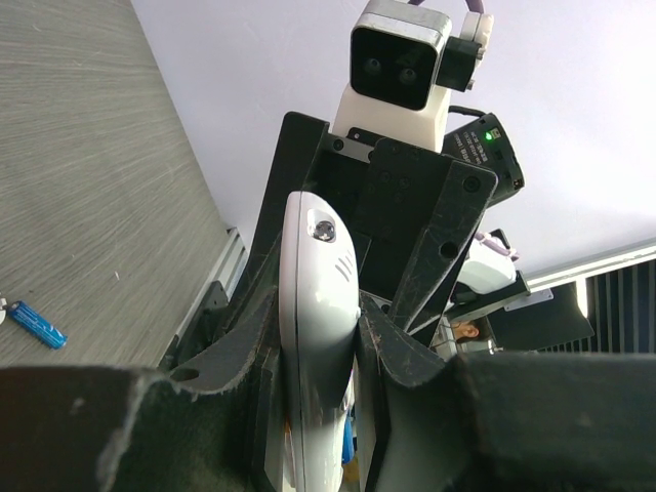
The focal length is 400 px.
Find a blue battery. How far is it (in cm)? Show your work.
Position in the image: (18, 312)
Edges: (11, 305), (63, 346)
Size in pixels = sqrt((63 - 11)^2 + (346 - 305)^2) = 66 px
True size ≈ 4.3 cm
Depth = focal length * true size / size in pixels = 400 * 4.3 / 66 = 26.1 cm
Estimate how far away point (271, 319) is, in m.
0.110
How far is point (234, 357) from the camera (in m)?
0.083
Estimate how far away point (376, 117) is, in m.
0.212
